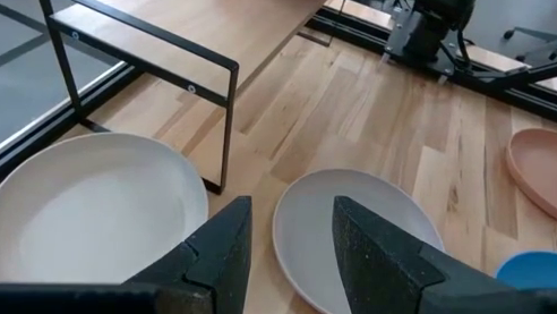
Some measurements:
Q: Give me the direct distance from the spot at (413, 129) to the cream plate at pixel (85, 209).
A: 458 mm
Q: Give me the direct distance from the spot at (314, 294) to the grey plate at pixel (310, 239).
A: 60 mm
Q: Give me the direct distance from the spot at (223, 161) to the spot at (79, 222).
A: 157 mm
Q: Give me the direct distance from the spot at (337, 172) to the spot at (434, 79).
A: 343 mm
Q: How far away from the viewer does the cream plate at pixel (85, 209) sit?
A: 371 mm
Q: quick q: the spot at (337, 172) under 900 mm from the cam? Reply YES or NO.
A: YES
